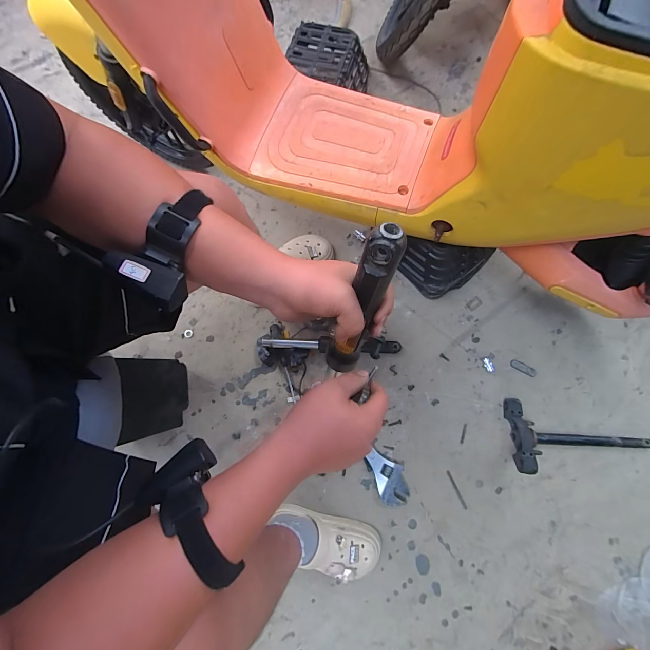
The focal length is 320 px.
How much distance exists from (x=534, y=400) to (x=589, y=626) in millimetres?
498

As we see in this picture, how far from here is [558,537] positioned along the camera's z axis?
0.763 metres

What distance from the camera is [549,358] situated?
0.855 metres

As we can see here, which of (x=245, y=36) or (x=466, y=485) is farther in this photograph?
(x=466, y=485)

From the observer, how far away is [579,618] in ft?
2.354

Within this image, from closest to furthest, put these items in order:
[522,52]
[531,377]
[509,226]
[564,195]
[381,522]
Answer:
1. [522,52]
2. [564,195]
3. [509,226]
4. [381,522]
5. [531,377]

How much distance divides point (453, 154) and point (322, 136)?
0.884 feet

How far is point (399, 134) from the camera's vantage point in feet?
2.117

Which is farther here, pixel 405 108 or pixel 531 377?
pixel 531 377

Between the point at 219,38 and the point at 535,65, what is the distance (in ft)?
1.617

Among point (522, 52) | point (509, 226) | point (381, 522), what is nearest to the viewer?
point (522, 52)

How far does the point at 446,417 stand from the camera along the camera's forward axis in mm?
820

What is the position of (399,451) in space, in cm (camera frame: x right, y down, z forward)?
(18.8, 31.8, 79.9)

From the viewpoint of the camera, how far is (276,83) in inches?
26.14

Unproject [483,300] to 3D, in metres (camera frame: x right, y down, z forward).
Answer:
(0.445, -0.068, 0.891)

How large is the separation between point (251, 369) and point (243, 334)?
3.92 inches

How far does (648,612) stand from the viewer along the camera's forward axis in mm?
717

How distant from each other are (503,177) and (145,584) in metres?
0.612

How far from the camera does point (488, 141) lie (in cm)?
44.4

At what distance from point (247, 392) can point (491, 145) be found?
722 millimetres

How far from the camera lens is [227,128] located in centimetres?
60.3

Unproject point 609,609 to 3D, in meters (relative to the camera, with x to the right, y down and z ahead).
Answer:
(0.651, 0.651, 0.723)

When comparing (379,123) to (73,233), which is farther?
(379,123)
